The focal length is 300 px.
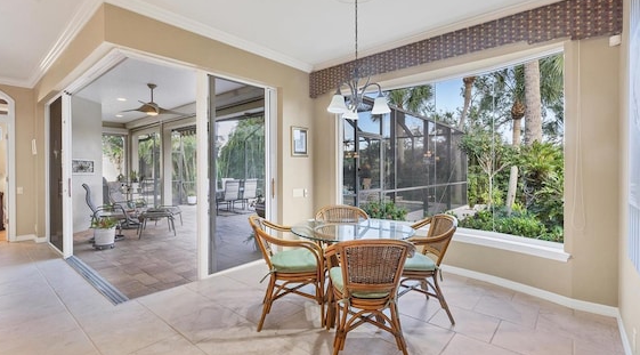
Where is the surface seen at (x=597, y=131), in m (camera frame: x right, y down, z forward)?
(2.32, -0.39, 2.53)

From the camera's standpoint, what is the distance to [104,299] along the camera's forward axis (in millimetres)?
2951

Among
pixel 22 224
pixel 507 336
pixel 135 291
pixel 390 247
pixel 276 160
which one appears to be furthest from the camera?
pixel 22 224

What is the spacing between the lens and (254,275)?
11.7 feet

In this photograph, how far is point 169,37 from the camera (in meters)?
2.98

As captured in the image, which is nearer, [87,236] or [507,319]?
[507,319]

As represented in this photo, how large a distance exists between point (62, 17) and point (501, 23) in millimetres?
4334

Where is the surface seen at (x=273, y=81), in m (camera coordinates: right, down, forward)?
(-0.62, -1.28, 4.01)

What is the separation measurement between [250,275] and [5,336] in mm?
1993

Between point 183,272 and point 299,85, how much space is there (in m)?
2.93

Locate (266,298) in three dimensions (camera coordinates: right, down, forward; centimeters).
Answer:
(-44, 98, 249)

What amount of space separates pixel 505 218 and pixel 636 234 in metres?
1.63

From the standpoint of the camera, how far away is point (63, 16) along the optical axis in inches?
116

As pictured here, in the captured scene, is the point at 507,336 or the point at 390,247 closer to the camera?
the point at 390,247

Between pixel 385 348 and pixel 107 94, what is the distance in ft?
22.1

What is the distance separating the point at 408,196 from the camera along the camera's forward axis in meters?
4.12

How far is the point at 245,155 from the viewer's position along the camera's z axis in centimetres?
408

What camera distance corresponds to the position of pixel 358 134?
4.46 m

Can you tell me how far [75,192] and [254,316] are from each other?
5.68 metres

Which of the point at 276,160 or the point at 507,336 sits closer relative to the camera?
the point at 507,336

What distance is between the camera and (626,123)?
6.93 ft

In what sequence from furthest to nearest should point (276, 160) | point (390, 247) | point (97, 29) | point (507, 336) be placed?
point (276, 160) > point (97, 29) > point (507, 336) > point (390, 247)

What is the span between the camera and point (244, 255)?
13.1ft
